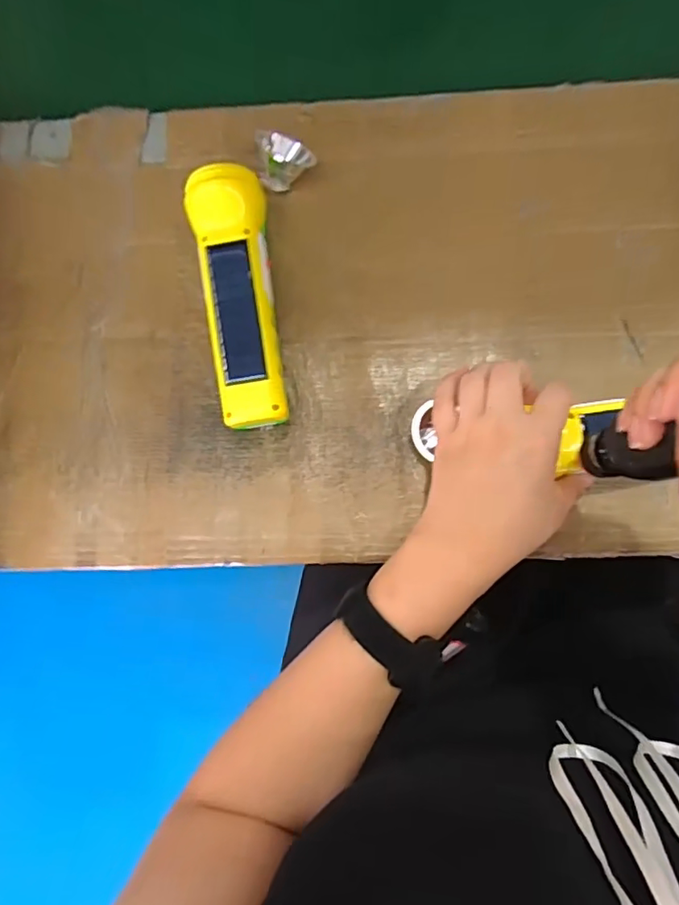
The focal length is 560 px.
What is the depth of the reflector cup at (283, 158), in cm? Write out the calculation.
Opposite edges: (277, 131), (277, 193)
True size ≈ 4.4 cm
Apparent size = 193 − 131 = 62 px
Depth = focal length × true size / apparent size = 560 × 4.4 / 62 = 39.7 cm
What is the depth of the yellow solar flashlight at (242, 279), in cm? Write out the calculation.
Opposite edges: (220, 163), (249, 429)
True size ≈ 18.2 cm
Apparent size = √((249 − 220)² + (429 − 163)²) = 268 px
Depth = focal length × true size / apparent size = 560 × 18.2 / 268 = 38.0 cm
